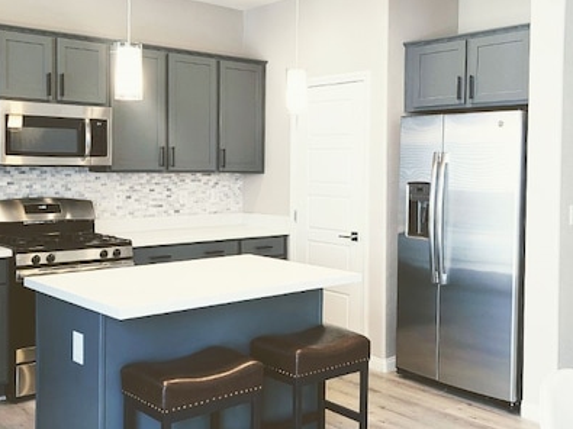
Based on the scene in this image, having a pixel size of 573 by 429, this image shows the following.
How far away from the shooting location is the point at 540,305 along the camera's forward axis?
4000 mm

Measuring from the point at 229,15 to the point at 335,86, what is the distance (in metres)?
1.35

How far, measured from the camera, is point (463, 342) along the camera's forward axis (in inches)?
171

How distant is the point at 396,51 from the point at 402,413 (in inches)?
92.2

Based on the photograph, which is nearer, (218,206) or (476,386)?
(476,386)

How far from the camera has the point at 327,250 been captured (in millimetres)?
5289

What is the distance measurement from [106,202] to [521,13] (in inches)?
126

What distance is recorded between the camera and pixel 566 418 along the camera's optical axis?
2.04 meters

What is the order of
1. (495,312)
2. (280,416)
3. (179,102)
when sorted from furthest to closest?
(179,102), (495,312), (280,416)

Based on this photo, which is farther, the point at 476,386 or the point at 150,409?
the point at 476,386

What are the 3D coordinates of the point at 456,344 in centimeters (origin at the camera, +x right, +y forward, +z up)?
(103, 436, -79)

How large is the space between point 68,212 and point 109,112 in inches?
29.4

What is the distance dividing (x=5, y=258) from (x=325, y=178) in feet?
7.48

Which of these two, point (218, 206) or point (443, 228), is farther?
point (218, 206)

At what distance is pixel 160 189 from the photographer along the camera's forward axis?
18.3 feet

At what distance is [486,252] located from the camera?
4177 mm

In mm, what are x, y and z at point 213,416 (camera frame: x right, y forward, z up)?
(-310, 3082, -864)

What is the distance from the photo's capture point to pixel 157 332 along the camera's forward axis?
2.92 metres

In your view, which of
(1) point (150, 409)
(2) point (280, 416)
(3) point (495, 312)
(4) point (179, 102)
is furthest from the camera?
(4) point (179, 102)

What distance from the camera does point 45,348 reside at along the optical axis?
3134 millimetres

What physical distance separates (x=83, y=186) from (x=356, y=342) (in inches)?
107

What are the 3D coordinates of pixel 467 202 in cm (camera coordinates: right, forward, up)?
(107, 425, 7)

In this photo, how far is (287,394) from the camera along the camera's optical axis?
11.1ft
